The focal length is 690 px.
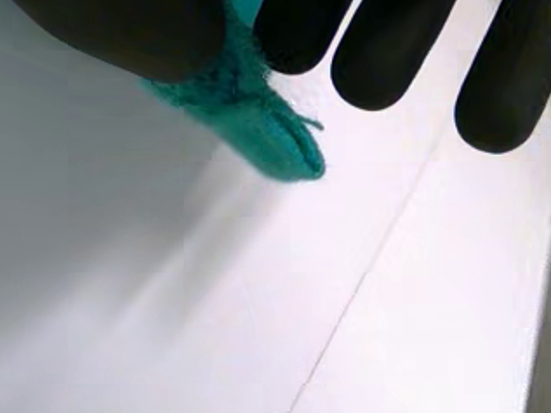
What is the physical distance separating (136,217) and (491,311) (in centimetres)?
24.3

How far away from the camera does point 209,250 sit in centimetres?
23.5

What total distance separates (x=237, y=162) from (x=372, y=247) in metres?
0.088

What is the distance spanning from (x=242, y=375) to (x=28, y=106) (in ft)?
0.362

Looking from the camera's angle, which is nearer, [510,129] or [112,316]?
[510,129]

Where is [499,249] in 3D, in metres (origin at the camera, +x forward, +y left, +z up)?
(0.420, -0.136, -0.025)

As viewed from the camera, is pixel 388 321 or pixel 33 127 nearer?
pixel 33 127

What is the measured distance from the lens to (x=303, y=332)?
0.261m

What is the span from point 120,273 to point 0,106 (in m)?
0.059

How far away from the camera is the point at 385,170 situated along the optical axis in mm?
339

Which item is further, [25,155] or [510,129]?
[25,155]

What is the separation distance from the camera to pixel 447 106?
16.70 inches

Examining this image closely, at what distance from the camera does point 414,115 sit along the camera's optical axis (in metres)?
0.385

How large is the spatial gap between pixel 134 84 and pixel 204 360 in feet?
0.305

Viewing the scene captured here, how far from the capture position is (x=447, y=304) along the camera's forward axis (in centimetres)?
35.0

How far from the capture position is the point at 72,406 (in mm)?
188

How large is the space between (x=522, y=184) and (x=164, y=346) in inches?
13.58

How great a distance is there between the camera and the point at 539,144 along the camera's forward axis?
0.544 metres

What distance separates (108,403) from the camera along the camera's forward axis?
0.196 metres

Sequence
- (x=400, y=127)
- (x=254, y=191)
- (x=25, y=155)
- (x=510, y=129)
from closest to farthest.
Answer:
(x=510, y=129) < (x=25, y=155) < (x=254, y=191) < (x=400, y=127)

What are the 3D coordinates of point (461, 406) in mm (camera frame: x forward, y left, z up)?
(336, -88, -95)

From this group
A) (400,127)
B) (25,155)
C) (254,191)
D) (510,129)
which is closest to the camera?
(510,129)

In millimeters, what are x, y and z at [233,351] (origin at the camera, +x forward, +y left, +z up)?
(233, 14, -47)
